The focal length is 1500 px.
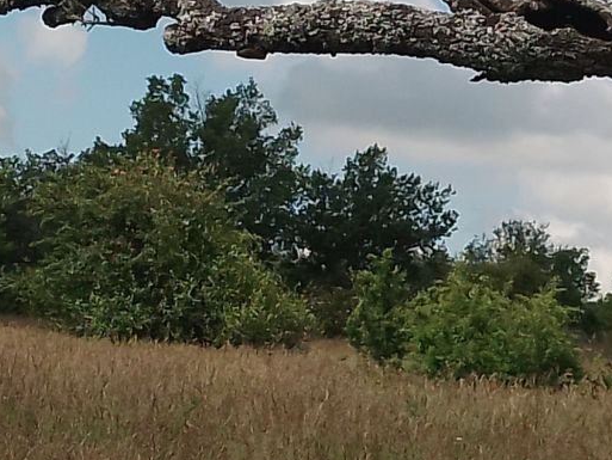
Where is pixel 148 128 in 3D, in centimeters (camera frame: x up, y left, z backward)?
(307, 466, -4681)

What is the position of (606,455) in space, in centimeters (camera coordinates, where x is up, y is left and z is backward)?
(-91, -121, -595)

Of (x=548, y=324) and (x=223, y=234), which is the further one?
(x=223, y=234)

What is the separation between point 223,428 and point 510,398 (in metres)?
3.00

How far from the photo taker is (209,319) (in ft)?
58.8

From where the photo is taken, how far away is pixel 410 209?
145 ft

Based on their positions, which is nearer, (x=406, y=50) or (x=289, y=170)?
(x=406, y=50)

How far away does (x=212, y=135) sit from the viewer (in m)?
47.0

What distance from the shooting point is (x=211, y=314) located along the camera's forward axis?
1793cm

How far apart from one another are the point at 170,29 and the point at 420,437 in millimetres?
2325

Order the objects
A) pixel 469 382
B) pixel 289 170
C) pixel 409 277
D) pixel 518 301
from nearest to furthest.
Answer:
pixel 469 382 < pixel 518 301 < pixel 409 277 < pixel 289 170

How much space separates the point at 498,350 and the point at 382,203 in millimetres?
31617

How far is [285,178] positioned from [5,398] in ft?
128

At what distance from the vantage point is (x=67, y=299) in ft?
60.9

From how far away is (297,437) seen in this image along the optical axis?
6012 mm

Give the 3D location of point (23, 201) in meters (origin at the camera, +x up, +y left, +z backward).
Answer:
(0.71, 6.92, -39.10)

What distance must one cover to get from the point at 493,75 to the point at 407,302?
1115cm

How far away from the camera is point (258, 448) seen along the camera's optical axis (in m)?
5.76

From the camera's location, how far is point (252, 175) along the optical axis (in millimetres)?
47270

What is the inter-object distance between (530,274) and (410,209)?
13198 mm

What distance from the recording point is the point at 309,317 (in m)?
19.6

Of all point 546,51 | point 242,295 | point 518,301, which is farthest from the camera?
point 242,295

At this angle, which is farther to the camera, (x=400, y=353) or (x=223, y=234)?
(x=223, y=234)
